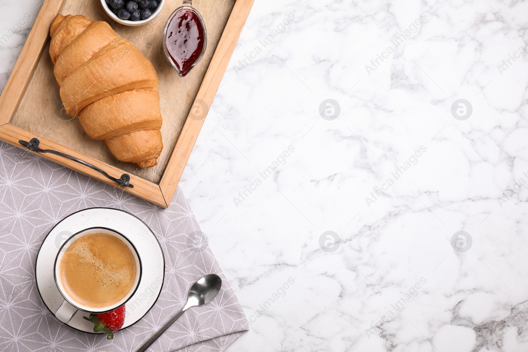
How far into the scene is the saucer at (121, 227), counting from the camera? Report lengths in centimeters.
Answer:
~51.8 centimeters
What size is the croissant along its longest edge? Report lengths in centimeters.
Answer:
~18.4 centimeters
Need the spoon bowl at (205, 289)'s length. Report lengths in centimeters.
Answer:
~4.7 centimeters
